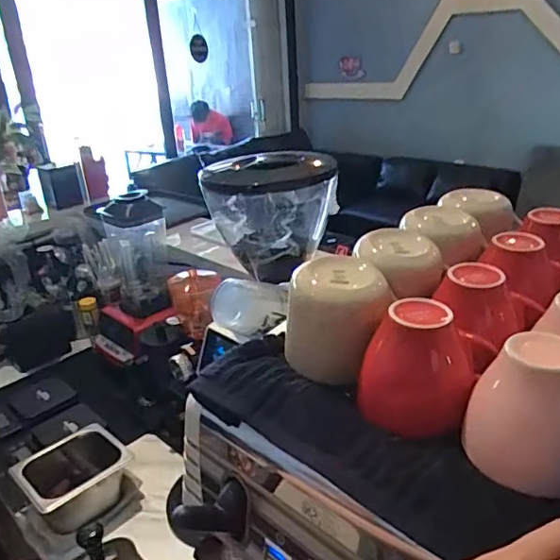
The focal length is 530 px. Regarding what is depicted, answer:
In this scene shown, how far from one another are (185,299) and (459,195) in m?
0.61

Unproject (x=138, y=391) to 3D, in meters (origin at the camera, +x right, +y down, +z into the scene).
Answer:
(-0.332, 0.261, 1.247)

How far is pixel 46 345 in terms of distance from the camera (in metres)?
1.53

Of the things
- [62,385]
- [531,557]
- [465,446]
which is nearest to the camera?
[531,557]

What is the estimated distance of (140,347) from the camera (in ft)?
3.95

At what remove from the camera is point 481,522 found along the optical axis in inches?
12.27

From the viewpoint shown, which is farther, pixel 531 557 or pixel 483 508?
pixel 483 508

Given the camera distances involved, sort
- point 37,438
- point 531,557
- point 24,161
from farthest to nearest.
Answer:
point 24,161
point 37,438
point 531,557

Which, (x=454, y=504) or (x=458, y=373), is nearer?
(x=454, y=504)

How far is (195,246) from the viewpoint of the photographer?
4.716ft

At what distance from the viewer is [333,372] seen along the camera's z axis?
449mm

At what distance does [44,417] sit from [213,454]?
36.15 inches

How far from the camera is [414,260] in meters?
0.47

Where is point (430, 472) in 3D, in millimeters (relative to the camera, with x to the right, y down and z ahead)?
(97, 125, 344)

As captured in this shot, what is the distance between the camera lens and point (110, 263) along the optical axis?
1.44 metres

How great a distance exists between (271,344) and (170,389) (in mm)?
707

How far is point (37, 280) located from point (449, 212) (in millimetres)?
1327

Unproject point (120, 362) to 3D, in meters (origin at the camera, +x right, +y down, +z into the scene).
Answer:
(-0.384, 0.198, 1.279)

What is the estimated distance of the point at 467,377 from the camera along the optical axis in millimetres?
393

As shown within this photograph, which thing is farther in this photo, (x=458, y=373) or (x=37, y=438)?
(x=37, y=438)

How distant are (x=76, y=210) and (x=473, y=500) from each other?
1.57 meters

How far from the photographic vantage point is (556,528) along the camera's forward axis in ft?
0.88

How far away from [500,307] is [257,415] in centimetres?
22.1
